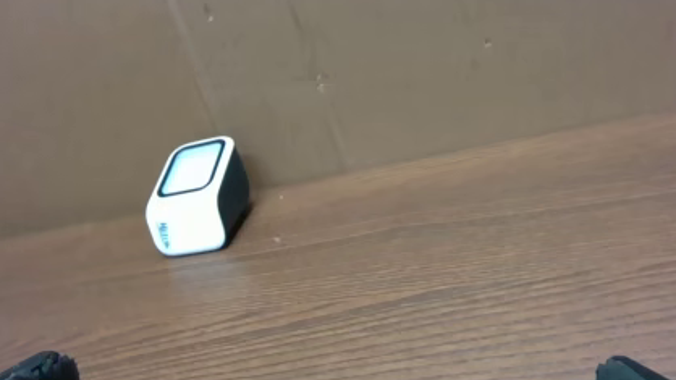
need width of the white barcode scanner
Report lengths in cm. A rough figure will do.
About 12 cm
